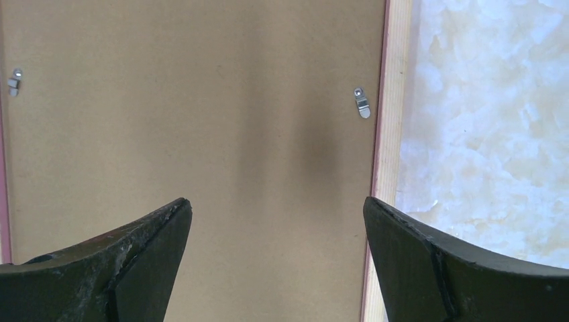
**Question:** Say the depth of the backing at (201, 121). In cm, please. Leave out the unit.
**Answer:** 23.8

**Question:** depth from camera for the spot at pixel (47, 94)
In cm, please. Leave out the unit.
**Answer:** 24.4

**Question:** What distance separates the spot at pixel (72, 186) from the camera, in cm? Leave out the unit.
**Answer:** 25.2

**Question:** In this image, is the spot at pixel (303, 198) over 50 cm away from the camera? Yes or no?
**Answer:** no

**Question:** what is distance of the spot at pixel (62, 233) to the camera
In cm, please. Leave out the unit.
**Answer:** 25.7

**Question:** Report the point-to-point distance between the backing at (201, 121) and the spot at pixel (260, 83). In cm, please. Leave out the unit.
**Answer:** 5.7

**Question:** What's the camera's distance to the spot at pixel (260, 83), in cm? Leave out the unit.
**Answer:** 23.1

**Question:** what depth is the spot at pixel (147, 119) at
In cm, please. Leave out the unit.
**Answer:** 24.1

